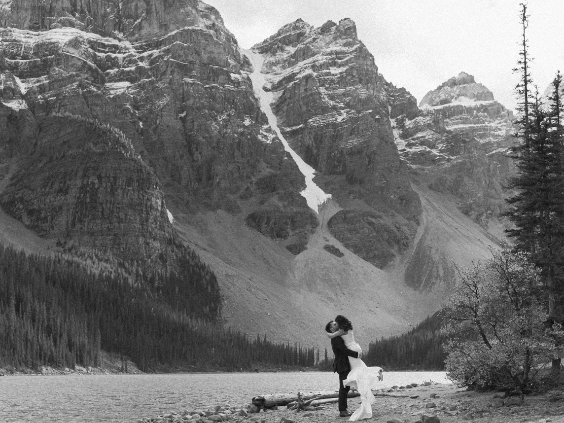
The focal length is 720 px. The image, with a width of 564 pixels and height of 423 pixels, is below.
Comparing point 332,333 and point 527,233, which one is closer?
point 332,333

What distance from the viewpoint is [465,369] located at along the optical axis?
84.0 ft

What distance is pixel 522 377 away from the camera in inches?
956

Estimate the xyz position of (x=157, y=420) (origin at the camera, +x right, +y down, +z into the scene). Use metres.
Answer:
(-5.43, 9.08, 31.57)

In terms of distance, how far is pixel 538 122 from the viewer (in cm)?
5375

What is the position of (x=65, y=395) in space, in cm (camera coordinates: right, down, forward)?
(-1882, 1597, 6331)

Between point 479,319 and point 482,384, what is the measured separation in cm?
242

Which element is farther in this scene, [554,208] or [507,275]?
[554,208]

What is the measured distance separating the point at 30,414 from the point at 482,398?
88.0ft

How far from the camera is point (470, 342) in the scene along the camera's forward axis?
25600 mm

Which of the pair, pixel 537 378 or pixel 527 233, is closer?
pixel 537 378

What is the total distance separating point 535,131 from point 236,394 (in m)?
32.7

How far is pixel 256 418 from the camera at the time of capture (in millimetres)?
27945

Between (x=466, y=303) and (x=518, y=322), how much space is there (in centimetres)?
270

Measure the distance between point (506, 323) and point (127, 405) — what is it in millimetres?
32049

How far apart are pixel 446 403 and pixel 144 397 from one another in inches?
1528

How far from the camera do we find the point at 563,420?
19.9m

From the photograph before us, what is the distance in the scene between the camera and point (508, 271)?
25.6m

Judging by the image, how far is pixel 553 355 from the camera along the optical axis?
23.6m

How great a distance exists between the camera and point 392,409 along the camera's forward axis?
26.1m

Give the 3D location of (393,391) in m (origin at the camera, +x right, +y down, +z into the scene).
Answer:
(5.38, 8.66, 34.54)
